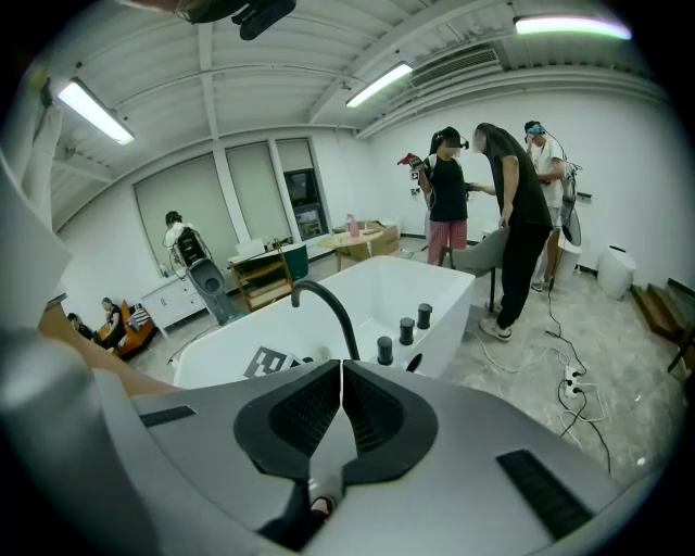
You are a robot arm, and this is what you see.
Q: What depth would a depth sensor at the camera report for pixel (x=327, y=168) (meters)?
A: 2.92 meters
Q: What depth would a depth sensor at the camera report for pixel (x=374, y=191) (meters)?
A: 3.60 meters
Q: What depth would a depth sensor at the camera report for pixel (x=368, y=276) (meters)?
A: 1.20 meters
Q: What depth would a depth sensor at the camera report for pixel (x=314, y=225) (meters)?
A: 3.28 meters
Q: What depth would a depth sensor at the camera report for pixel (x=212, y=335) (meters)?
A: 0.73 meters
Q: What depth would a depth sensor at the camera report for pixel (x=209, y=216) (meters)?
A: 2.18 meters
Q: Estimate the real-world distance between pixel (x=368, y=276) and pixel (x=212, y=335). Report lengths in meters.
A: 1.07 meters
